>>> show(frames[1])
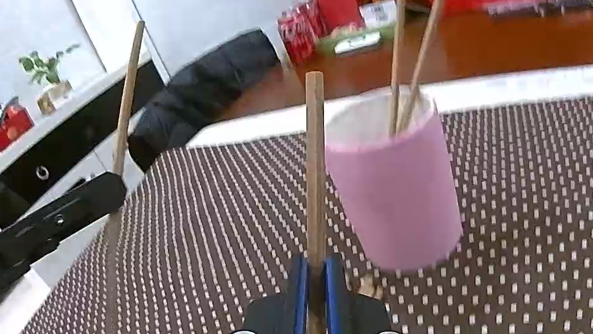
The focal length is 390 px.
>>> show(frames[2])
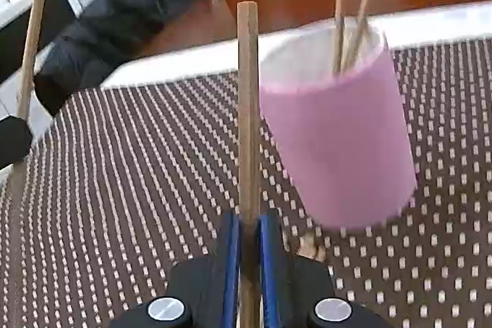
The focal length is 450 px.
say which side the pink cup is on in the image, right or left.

right

